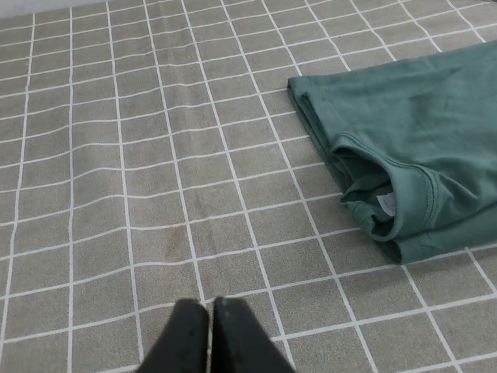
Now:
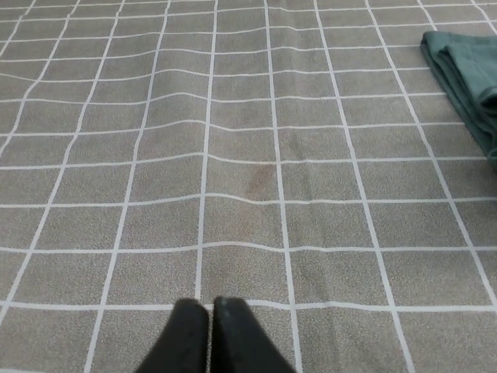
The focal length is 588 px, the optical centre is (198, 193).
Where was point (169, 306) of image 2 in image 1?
[121, 368]
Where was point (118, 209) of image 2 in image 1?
[65, 289]
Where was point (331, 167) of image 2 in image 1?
[228, 221]
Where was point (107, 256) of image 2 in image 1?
[65, 334]
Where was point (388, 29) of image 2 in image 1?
[260, 75]
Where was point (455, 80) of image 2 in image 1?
[315, 123]
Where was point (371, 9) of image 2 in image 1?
[245, 55]
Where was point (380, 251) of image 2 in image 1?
[271, 290]
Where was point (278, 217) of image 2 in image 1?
[193, 274]
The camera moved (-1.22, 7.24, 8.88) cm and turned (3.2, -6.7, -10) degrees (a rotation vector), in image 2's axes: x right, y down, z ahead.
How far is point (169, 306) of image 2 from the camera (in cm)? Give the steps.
Same point in image 1: (121, 368)
Lens distortion: small
With the camera's turn undone = (121, 368) rotated by (-3.2, 6.7, 10) degrees = (157, 392)
Shift in y = 392 - 306 = 86 px
Pixels from centre = 392 - 193 = 199 px
Depth = (focal length × move down - pixels from centre × move ahead) / shift = (588 × 7.24 - 199 × 8.88) / 86 = (4257.12 - 1767.12) / 86 = 2490 / 86 = 29.0 cm
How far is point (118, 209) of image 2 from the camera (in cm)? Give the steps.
Same point in image 1: (65, 289)
Lens distortion: small
With the camera's turn undone = (65, 289) rotated by (-3.2, 6.7, 10) degrees = (117, 302)
Shift in y = 302 - 209 = 93 px
Pixels from centre = 302 - 193 = 109 px
Depth = (focal length × move down - pixels from centre × move ahead) / shift = (588 × 7.24 - 109 × 8.88) / 93 = (4257.12 - 967.92) / 93 = 3289.2 / 93 = 35.4 cm
